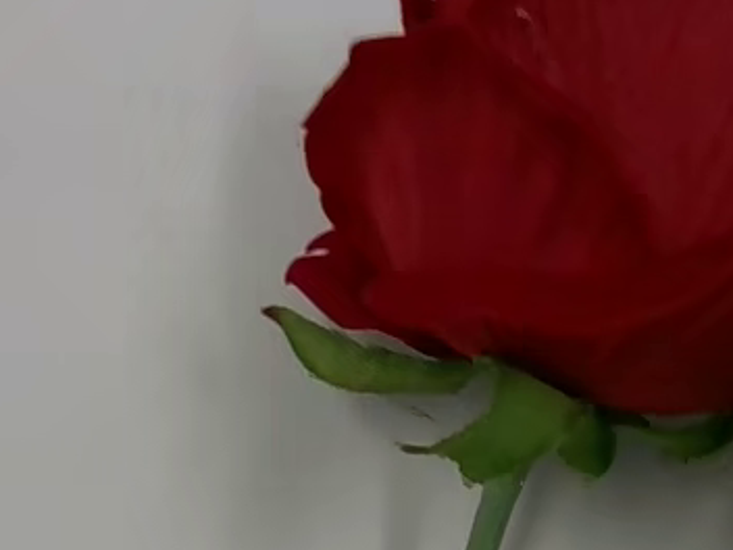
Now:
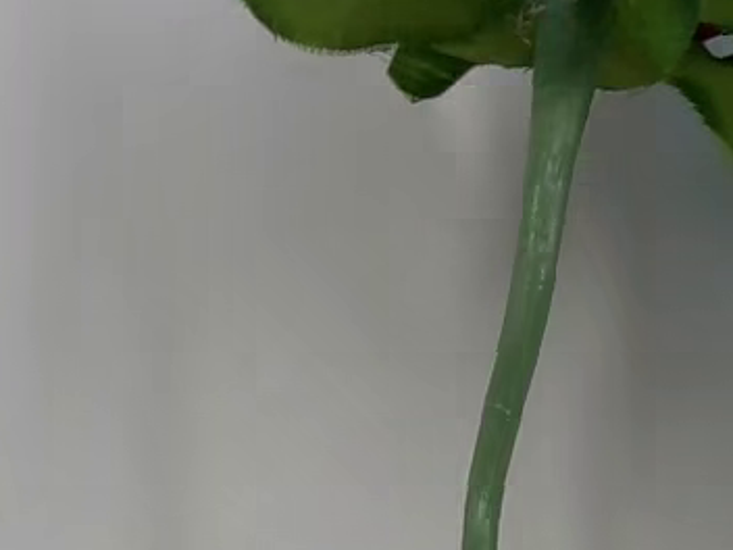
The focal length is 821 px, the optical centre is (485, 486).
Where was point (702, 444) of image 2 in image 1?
out of view
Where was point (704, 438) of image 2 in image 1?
out of view
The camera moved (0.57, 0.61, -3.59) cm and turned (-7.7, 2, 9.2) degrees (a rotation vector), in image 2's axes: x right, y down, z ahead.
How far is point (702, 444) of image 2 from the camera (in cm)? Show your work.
Match in image 1: out of view, so can't triangulate
Estimated depth ≈ 19.5 cm
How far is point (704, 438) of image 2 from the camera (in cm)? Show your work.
Match in image 1: out of view, so can't triangulate
Estimated depth ≈ 19.5 cm
